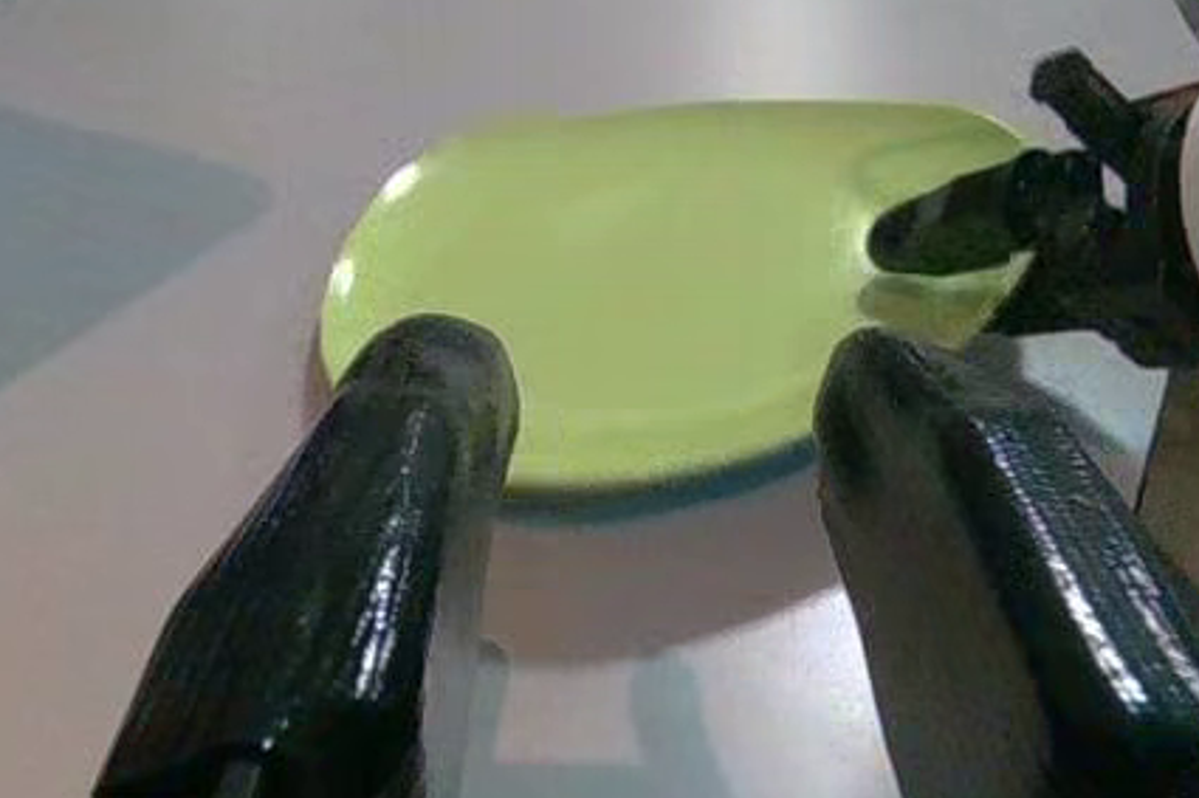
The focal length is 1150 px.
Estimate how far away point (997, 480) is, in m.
0.07
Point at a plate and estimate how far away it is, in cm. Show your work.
Position in the image: (644, 274)
Edges: (320, 323), (1021, 273)
Span in pixels = √((1021 - 320)² + (323 - 273)²) = 703 px
Actual span ≈ 20.0 cm
Distance from the camera = focal length × actual span / span in pixels = 1150 × 20.0 / 703 = 32.7 cm
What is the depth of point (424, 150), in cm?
45.3
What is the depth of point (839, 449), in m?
0.10
